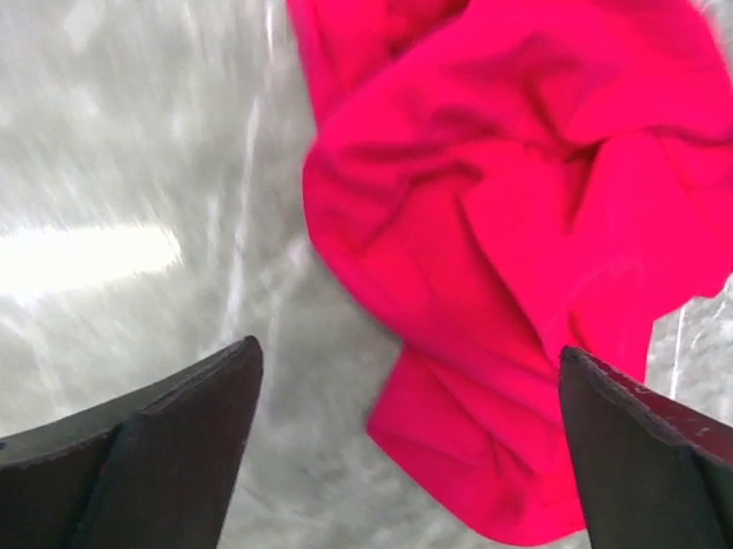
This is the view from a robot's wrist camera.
What advance is still needed to bring the fingertips level with the red cloth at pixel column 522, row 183, in centimetres? Return JSON.
=> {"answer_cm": 12.8}
Relative to my fingertips, how far to the side is the red cloth, in centimetres? Return JSON. Count right as positive.
=> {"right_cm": 4.9}
